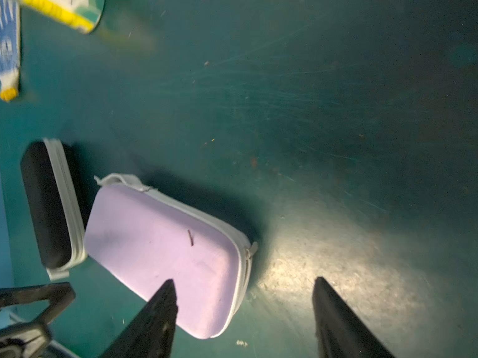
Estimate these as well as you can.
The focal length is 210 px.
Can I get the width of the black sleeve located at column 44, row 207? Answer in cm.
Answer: The black sleeve located at column 44, row 207: about 6.8 cm.
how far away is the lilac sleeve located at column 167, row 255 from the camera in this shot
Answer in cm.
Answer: 17.2 cm from the camera.
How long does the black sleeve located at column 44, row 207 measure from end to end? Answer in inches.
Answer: Probably 7.0 in.
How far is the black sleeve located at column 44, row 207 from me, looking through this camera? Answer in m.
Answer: Roughly 0.289 m from the viewpoint.
